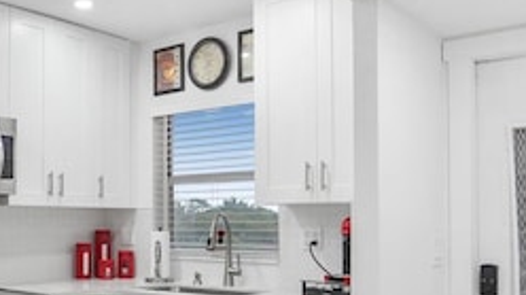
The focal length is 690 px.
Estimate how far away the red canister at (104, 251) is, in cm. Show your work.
Edges: (102, 228), (104, 279)
True size ≈ 34.0 cm
Size in the image = √((104 - 102)² + (279 - 228)²) = 51 px
Depth = focal length · true size / size in the image = 690 · 34.0 / 51 = 460.0 cm
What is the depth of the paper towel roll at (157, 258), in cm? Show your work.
Edges: (159, 229), (158, 281)
True size ≈ 32.6 cm
Size in the image = √((159 - 158)² + (281 - 229)²) = 52 px
Depth = focal length · true size / size in the image = 690 · 32.6 / 52 = 432.6 cm
